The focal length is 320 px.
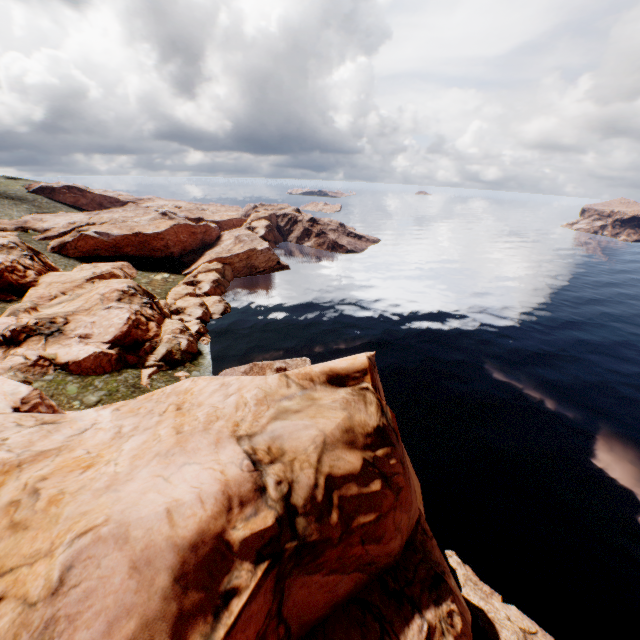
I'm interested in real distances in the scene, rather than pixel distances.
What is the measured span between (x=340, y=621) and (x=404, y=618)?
2.10 meters

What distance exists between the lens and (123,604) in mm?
6949

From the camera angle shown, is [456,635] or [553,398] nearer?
[456,635]

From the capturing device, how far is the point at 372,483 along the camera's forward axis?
11625mm

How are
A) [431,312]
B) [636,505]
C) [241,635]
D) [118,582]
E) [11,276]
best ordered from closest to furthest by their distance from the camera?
[118,582], [241,635], [636,505], [11,276], [431,312]

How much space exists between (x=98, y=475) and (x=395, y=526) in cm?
991

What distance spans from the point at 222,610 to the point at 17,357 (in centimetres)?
4367

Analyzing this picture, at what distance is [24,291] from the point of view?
51.9 m

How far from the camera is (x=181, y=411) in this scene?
12.4 metres

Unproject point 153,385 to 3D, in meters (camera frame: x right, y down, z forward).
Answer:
(-20.91, 8.23, 40.19)

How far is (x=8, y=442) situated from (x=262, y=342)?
44766 millimetres

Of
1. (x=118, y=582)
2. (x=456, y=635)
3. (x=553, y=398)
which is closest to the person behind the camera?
(x=118, y=582)

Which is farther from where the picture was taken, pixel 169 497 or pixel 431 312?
pixel 431 312

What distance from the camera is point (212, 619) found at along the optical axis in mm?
7344

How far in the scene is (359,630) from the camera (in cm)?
980

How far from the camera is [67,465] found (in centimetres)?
937

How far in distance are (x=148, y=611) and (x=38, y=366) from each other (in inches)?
1628

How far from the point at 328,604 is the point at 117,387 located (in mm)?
37238

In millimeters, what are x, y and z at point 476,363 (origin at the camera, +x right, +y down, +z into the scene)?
(25171, 6997, 51469)

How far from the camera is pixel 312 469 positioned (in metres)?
10.9

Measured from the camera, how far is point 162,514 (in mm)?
8258

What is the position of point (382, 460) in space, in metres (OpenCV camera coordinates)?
(2.41, 5.41, 12.32)

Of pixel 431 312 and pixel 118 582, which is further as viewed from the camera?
pixel 431 312
